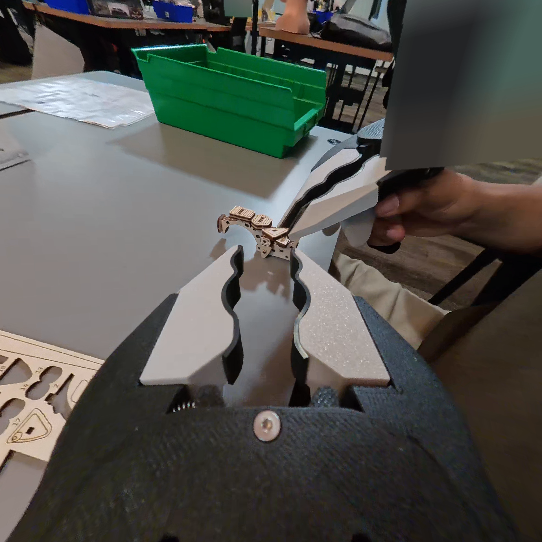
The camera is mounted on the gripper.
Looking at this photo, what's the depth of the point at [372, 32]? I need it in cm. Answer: 118.9 centimetres.
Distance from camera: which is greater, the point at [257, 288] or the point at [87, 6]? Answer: The point at [87, 6].
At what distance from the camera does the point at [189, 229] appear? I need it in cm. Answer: 25.8 centimetres.
